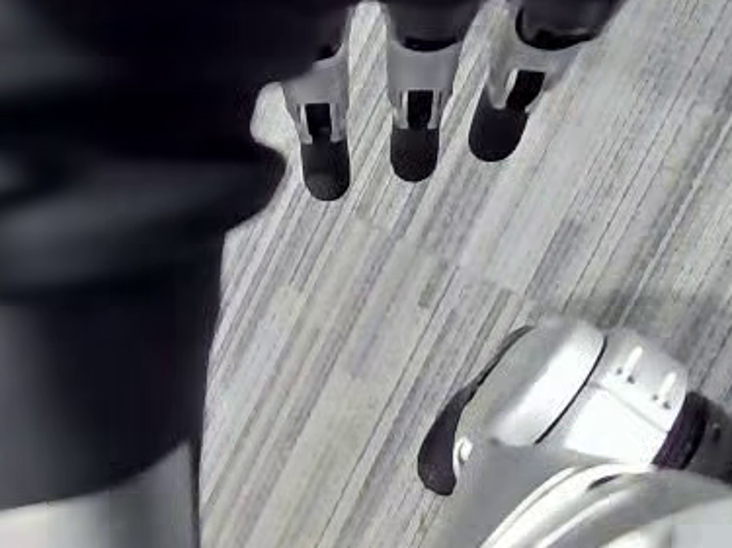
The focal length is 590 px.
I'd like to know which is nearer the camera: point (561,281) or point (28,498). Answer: point (28,498)
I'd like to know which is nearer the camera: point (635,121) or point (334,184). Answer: point (334,184)
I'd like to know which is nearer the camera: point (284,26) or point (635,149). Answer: point (284,26)
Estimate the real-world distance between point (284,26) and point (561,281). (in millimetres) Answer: 560 millimeters
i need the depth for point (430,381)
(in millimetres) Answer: 620 millimeters
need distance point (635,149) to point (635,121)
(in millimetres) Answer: 27 millimeters
